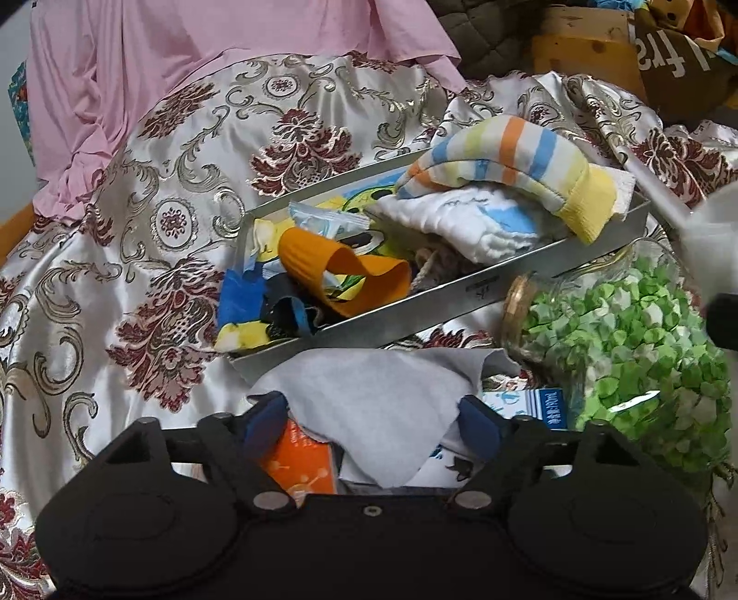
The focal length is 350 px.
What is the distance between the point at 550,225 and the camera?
20.4 centimetres

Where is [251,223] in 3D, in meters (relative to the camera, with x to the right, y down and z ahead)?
(-0.142, -0.111, 0.374)

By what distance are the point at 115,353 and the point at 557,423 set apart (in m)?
0.338

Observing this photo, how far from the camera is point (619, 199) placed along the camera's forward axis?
7.72 inches

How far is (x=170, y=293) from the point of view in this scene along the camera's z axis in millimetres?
295

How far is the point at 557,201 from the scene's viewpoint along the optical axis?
0.596ft

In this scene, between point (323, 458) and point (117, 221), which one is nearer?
point (323, 458)

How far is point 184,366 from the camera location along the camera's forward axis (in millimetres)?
231

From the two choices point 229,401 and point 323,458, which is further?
point 229,401

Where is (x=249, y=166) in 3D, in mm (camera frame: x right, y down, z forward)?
(-171, -210, 422)

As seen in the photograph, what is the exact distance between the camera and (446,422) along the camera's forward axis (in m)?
0.135

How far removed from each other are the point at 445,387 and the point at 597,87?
1.665ft

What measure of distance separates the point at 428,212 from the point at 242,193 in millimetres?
312

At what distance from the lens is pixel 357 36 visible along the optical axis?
662 mm

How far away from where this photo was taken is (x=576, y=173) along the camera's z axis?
0.177 m

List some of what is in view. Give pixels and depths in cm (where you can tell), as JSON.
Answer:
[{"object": "orange band", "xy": [342, 273]}, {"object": "orange packet", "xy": [300, 462], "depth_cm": 13.4}, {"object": "small blue-white box", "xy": [531, 406]}, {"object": "grey metal tray", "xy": [415, 314], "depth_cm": 21.1}, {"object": "striped sock", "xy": [508, 157], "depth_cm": 18.9}, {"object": "flat grey cloth", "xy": [369, 397], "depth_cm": 14.4}]

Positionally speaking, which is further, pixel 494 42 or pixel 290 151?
pixel 494 42

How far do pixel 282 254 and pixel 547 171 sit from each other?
166 mm
